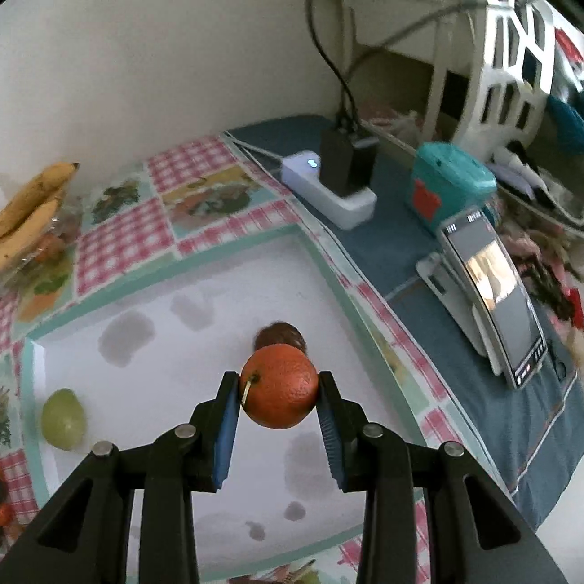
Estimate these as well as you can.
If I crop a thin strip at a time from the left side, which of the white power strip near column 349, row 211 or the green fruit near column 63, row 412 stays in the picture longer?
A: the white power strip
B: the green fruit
A
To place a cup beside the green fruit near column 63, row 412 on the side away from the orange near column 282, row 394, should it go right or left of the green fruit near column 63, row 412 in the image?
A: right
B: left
B
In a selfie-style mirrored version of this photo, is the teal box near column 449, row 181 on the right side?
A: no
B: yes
A
